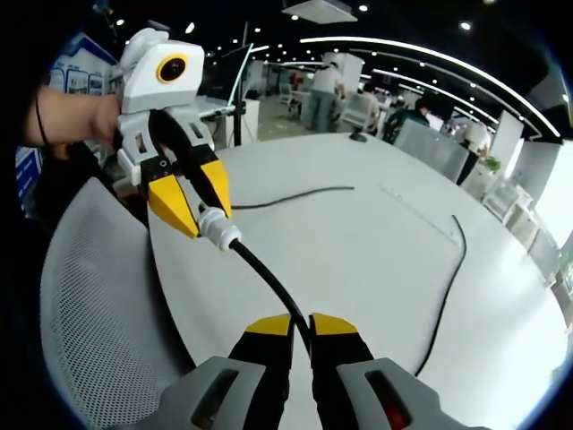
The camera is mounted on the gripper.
**Which is nearer to the camera, would you say: the gland at [218, 228] or the surface at [284, 222]?**
the gland at [218, 228]

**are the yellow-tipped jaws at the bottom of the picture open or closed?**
closed on the black cable

**Is it the case that the surface at [209, 175] lies farther from the camera than the surface at [265, 87]?**
no

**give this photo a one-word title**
teamwork

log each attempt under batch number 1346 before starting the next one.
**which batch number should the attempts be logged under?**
batch number 1346

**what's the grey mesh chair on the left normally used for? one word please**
sitting

**Which has the lower depth value, the surface at [432, 251] or the surface at [223, 279]?**
the surface at [223, 279]

